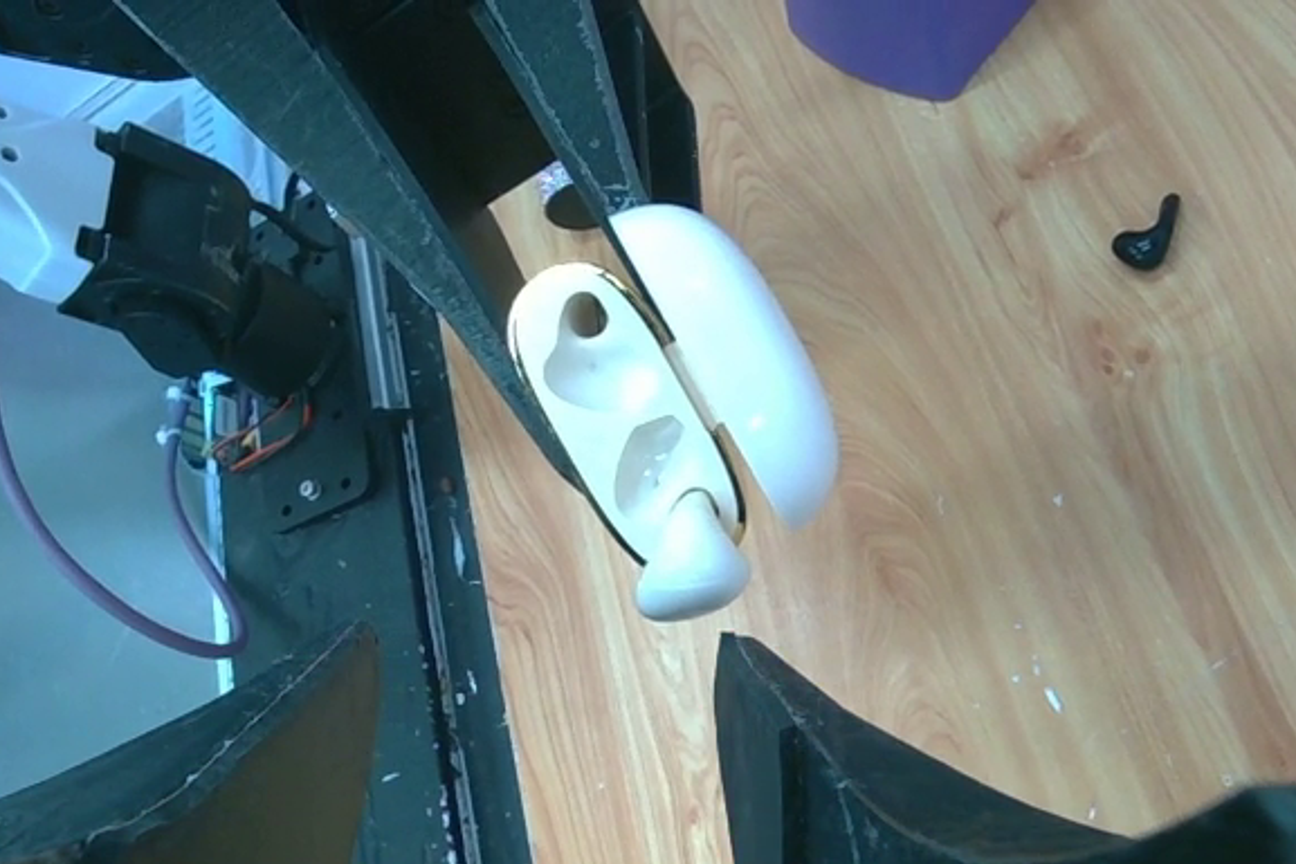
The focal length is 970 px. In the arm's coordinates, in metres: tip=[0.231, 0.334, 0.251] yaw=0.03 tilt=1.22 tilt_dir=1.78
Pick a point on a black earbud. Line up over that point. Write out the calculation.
Black earbud: pixel (1151, 243)
Going straight down, the gripper lands at: (850, 755)
Offset right in the image ≈ 0.123 m
Offset up in the image ≈ 0.170 m
Image right, in the arm's axes = (cos(yaw), sin(yaw)) = (cos(0.03), sin(0.03)) = (1.000, 0.030)
Image up, in the arm's axes = (-sin(yaw), cos(yaw)) = (-0.030, 1.000)
Move = offset right × image right + offset up × image up = 0.123 × (1.000, 0.030) + 0.170 × (-0.030, 1.000) = (0.118, 0.174) m
Goal = tip + move = (0.231, 0.334) + (0.118, 0.174) = (0.349, 0.508) m
Length of the move = √(0.118² + 0.174²) = 0.210 m
Lined up to begin with (within 0.02 m)? 0.210 ≥ 0.02, so no
